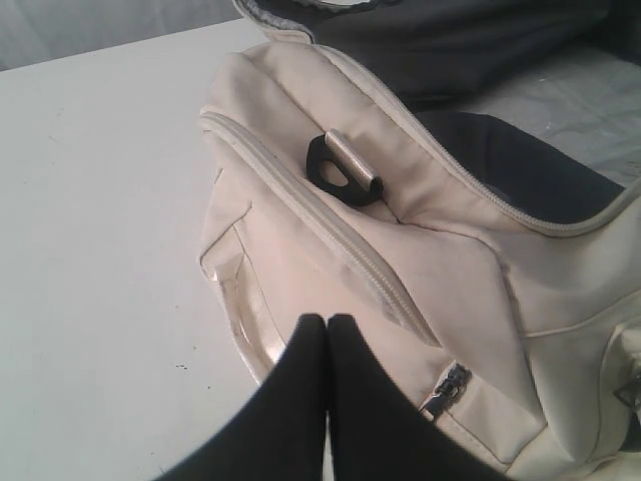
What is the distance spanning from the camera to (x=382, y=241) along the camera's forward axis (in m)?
0.214

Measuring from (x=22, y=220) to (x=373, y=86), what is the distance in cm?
37.7

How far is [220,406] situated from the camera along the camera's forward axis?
35.3 centimetres

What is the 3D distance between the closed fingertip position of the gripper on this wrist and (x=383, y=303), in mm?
92

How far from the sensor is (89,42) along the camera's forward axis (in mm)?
701

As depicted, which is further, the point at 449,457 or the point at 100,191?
the point at 100,191

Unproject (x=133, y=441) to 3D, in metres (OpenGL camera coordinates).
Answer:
(-0.127, -0.153, -0.343)

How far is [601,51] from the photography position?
43.3 centimetres

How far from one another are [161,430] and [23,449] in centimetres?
9.5

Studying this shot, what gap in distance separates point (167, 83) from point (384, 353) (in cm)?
43.2

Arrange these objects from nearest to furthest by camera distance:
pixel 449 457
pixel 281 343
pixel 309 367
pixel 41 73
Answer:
pixel 449 457
pixel 309 367
pixel 281 343
pixel 41 73

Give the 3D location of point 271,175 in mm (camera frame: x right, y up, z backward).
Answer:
(-23, 20, -236)

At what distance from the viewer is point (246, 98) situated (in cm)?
27.7

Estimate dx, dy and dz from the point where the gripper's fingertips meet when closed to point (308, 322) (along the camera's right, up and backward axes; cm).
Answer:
(-0.4, 0.9, 0.9)

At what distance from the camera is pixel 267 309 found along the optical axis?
35.6 centimetres

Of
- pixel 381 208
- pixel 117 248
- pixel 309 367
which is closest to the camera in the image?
pixel 309 367

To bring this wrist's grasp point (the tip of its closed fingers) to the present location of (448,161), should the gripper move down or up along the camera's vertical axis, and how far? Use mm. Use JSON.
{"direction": "up", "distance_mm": 60}

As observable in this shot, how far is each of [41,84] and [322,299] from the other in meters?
0.480

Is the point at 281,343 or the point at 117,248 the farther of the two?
the point at 117,248

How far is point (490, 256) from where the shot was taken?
19.6 centimetres

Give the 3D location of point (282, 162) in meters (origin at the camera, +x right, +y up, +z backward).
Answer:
(-0.018, 0.027, -0.243)

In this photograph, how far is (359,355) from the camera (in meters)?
0.094

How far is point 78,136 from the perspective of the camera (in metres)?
0.537

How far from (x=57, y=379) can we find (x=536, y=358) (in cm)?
33.8

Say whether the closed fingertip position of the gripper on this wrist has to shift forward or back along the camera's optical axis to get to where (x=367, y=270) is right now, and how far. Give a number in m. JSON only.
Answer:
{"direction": "forward", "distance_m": 0.089}

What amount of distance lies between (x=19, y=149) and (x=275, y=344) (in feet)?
1.243
